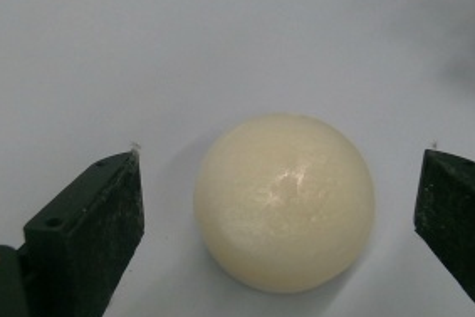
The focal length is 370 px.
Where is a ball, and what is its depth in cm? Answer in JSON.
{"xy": [286, 202], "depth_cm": 12.2}
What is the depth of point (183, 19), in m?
0.218
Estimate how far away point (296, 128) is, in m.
0.137
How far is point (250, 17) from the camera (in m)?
0.221
